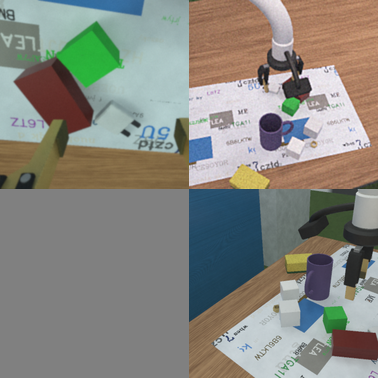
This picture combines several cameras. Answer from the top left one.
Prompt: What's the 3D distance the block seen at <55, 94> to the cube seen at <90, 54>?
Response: About 6.9 cm

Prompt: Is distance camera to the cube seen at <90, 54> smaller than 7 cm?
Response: No

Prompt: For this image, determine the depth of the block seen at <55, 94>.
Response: About 22.0 cm

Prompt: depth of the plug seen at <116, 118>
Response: About 25.3 cm

